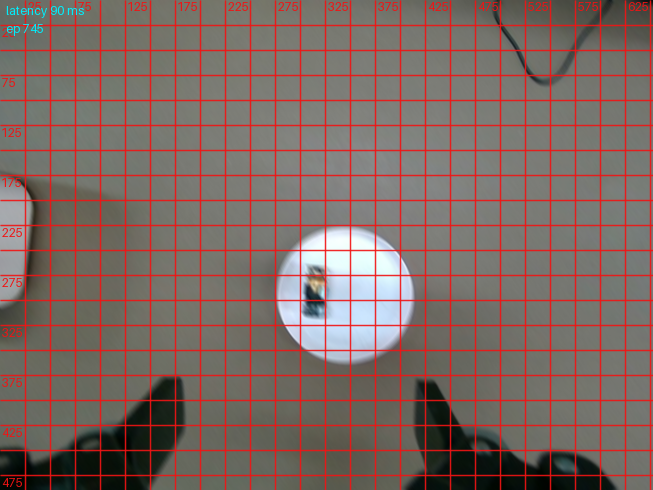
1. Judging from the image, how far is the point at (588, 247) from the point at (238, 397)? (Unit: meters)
around 0.53 m
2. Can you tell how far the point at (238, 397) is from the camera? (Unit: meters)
around 0.58 m
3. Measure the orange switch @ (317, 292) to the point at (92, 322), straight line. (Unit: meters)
around 0.35 m
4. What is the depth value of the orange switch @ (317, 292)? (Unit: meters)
around 0.52 m
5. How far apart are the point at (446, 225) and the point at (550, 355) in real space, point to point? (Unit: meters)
around 0.23 m
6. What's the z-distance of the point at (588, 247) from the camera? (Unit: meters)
around 0.52 m
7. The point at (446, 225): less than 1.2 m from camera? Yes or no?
yes
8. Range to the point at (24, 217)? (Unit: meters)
around 0.57 m
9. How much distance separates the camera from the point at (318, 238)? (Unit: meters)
around 0.54 m
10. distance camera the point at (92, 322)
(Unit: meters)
around 0.59 m
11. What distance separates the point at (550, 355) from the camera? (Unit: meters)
around 0.53 m
